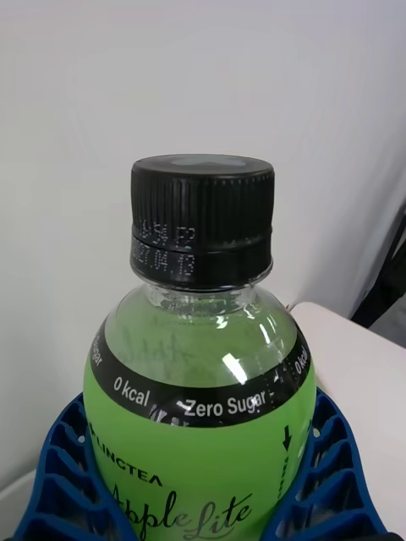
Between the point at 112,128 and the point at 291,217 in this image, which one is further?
the point at 291,217

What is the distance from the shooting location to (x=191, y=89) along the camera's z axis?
0.26 meters

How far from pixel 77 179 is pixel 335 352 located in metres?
0.64

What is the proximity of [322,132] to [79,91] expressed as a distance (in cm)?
35.8

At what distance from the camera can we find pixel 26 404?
272 mm

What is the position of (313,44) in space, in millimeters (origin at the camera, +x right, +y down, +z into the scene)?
(118, -242, 349)

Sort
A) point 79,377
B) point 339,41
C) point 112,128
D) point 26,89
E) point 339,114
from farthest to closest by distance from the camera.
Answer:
point 339,114 > point 339,41 > point 79,377 > point 112,128 > point 26,89

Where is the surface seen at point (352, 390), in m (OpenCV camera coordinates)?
(0.285, 0.223, 0.625)

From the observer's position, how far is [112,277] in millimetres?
287

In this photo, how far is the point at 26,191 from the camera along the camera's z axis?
0.20 m

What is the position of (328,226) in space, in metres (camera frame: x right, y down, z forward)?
(0.249, -0.089, 0.650)

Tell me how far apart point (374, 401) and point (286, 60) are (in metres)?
0.58

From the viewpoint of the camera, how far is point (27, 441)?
288 millimetres

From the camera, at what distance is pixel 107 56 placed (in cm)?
20.3

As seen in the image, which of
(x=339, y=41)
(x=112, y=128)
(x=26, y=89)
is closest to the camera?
(x=26, y=89)

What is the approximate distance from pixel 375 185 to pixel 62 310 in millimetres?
730

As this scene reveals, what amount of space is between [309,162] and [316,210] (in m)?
0.12

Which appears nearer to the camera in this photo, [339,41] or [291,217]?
[339,41]

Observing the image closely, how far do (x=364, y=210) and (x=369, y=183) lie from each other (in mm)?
88

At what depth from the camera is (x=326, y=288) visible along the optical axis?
855 mm

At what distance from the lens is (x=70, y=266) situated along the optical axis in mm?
250

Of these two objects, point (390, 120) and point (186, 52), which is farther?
point (390, 120)

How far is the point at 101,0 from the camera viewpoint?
0.19 m
